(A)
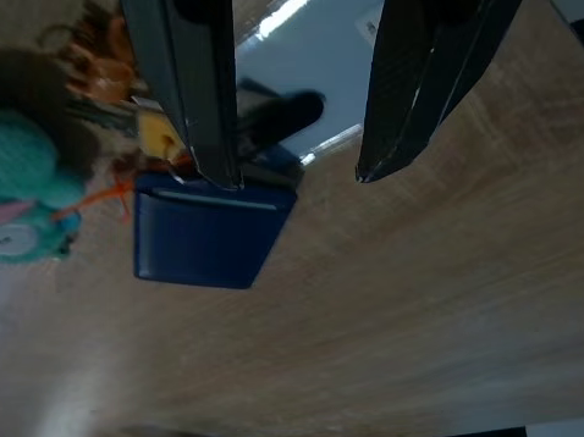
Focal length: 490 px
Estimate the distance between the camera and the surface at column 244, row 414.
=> ~19.8 inches
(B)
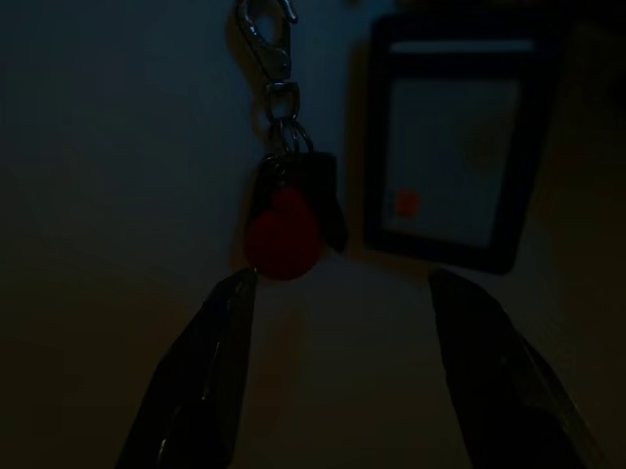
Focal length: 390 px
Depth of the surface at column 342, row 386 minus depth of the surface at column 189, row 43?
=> ~2.0 inches
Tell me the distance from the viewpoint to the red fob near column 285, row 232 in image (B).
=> ~6.0 inches
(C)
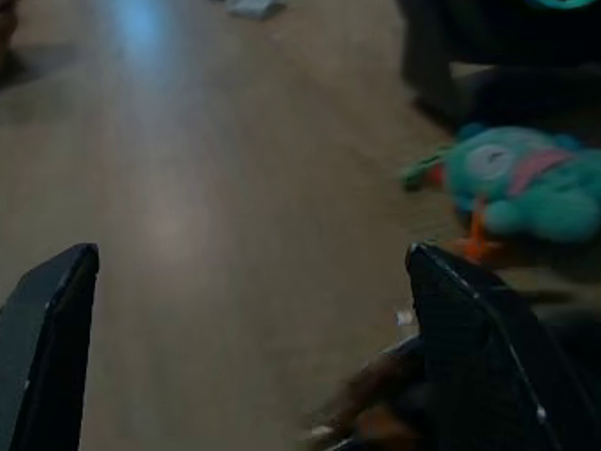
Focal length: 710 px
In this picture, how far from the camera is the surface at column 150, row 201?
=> ~18.3 inches
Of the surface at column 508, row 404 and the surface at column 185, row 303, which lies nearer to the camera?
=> the surface at column 508, row 404
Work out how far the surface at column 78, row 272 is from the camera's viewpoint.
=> ~3.8 inches
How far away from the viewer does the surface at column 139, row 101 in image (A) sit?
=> ~6.8 inches
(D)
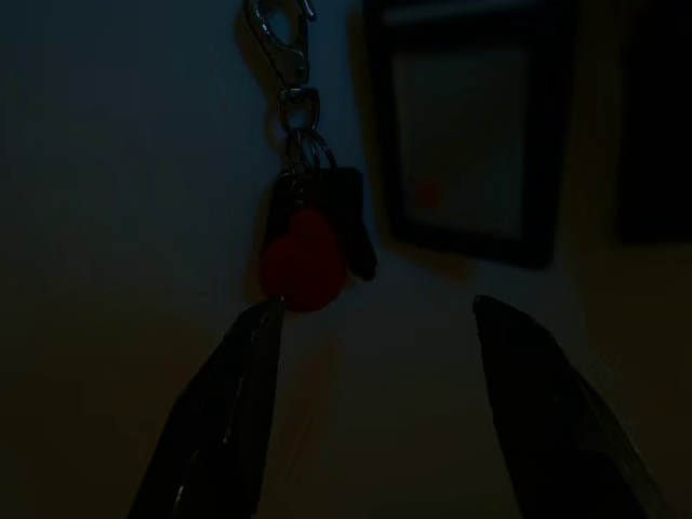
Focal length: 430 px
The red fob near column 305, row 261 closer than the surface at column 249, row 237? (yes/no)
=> yes
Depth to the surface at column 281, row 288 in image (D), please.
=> ~6.0 inches
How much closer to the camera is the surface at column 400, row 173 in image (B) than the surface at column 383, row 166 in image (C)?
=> 13.0 inches
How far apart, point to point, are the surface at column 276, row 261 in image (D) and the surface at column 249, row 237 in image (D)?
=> ~1.0 inches
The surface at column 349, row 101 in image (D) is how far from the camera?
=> ~5.5 inches
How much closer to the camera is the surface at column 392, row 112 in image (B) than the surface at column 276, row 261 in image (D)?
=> 0.9 inches
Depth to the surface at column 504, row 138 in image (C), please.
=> ~15.6 inches
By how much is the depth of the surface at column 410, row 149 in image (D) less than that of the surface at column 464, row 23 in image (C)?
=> 12.8 inches
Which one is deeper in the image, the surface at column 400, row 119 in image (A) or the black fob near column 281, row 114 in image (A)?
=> the black fob near column 281, row 114 in image (A)
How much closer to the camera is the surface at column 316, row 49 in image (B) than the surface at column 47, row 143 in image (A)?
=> 1.1 inches
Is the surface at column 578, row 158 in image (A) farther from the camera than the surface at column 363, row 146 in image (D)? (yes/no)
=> yes
